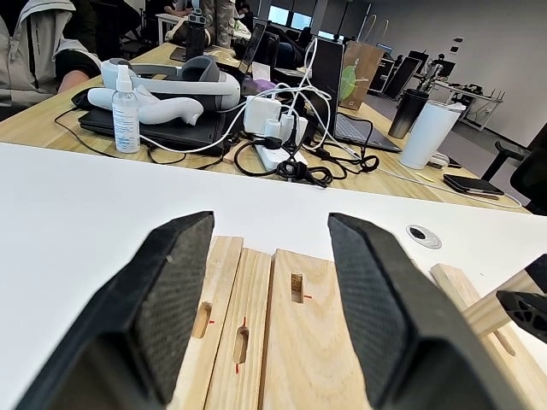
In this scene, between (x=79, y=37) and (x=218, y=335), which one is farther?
(x=79, y=37)

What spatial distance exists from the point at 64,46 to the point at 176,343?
1.033 m

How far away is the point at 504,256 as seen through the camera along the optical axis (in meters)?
0.453

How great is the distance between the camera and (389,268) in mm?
62

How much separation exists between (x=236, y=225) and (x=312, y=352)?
0.626ft

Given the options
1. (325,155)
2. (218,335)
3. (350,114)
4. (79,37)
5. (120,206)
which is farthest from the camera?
(350,114)

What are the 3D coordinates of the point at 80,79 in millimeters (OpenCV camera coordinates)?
(-561, -389, 760)

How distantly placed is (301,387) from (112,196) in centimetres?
31.6

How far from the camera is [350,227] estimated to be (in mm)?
81

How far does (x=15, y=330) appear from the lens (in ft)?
0.639

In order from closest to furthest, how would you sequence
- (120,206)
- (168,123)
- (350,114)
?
(120,206) → (168,123) → (350,114)

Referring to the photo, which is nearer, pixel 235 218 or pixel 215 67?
pixel 235 218

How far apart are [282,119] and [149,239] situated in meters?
0.538

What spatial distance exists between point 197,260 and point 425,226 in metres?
0.496

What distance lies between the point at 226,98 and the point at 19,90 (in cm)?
62.7

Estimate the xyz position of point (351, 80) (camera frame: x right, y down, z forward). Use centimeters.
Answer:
(37.5, -61.6, 121.5)

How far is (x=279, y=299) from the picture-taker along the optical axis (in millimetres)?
247

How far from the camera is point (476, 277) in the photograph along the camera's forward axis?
0.389 metres

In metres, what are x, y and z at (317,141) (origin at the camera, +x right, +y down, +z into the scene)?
(0.129, -0.200, 0.726)

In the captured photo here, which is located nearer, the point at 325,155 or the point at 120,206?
the point at 120,206

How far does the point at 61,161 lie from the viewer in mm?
376

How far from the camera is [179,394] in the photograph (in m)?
0.173

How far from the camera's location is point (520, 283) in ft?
0.657
